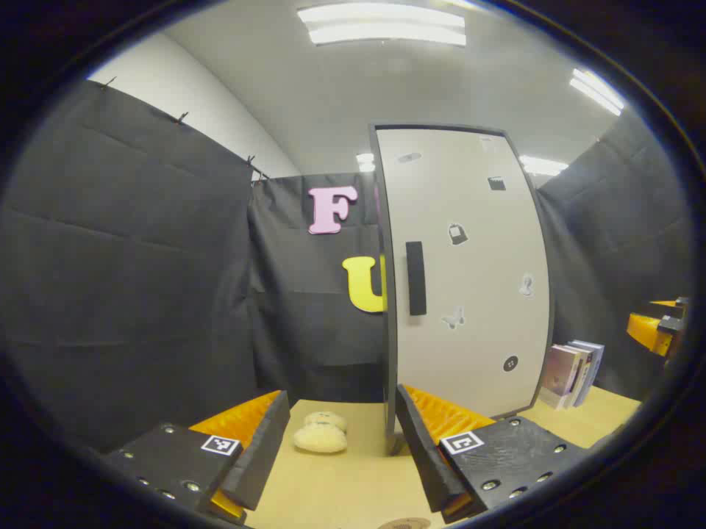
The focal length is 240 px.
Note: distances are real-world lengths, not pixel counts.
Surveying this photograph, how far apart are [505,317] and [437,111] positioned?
2684 millimetres

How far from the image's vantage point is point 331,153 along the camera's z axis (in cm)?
304.4

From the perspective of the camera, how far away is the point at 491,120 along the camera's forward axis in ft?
5.800

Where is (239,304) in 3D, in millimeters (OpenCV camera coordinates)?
(-544, 220, 1020)

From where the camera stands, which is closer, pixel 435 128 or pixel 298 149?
pixel 435 128

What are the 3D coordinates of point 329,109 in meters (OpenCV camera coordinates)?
(-0.222, -1.974, 2.075)

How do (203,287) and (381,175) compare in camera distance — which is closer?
(381,175)

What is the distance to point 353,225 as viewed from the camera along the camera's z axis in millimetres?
1335

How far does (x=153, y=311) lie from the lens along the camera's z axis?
0.573m

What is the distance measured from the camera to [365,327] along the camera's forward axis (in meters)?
1.064

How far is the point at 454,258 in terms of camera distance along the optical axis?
434 millimetres

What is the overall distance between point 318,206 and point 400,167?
944 mm

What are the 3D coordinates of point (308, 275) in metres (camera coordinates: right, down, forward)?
(-0.225, 0.062, 1.172)

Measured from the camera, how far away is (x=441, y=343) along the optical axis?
1.367ft

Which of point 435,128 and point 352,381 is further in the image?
point 352,381

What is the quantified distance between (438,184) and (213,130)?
6.178 feet

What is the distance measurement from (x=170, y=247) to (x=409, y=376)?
0.926m

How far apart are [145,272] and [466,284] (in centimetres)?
93.9

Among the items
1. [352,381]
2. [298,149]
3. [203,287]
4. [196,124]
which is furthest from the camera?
[298,149]

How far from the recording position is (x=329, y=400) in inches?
38.17

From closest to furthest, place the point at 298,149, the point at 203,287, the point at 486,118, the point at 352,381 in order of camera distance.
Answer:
the point at 203,287 → the point at 352,381 → the point at 486,118 → the point at 298,149

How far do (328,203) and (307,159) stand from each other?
90.54 inches

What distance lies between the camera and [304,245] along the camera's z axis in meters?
1.247
